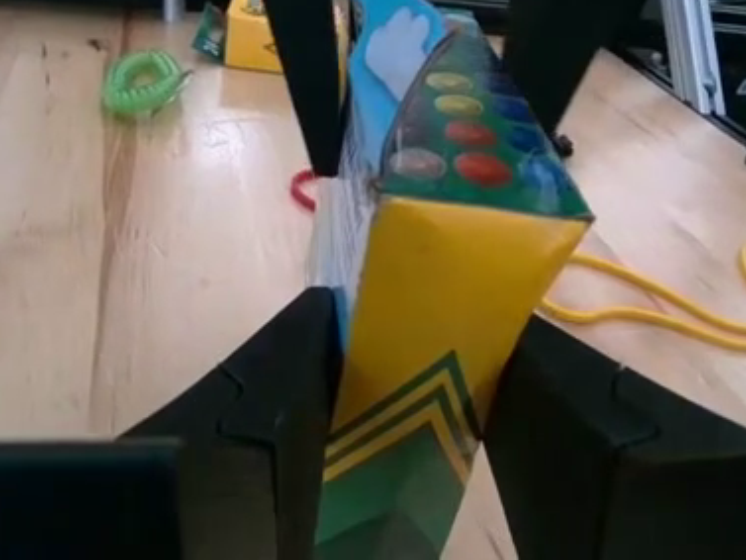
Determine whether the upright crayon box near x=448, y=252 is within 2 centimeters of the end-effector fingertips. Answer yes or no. no
